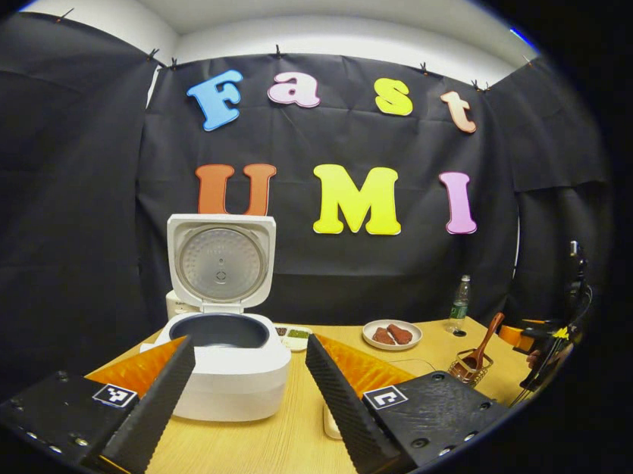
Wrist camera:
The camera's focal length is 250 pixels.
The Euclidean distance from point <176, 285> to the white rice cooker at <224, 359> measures 266 mm.
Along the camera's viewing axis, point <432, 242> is 949 mm out.
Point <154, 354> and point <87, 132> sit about 991 mm from each other.
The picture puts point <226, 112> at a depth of 870 mm.
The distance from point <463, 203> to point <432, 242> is 269 mm.
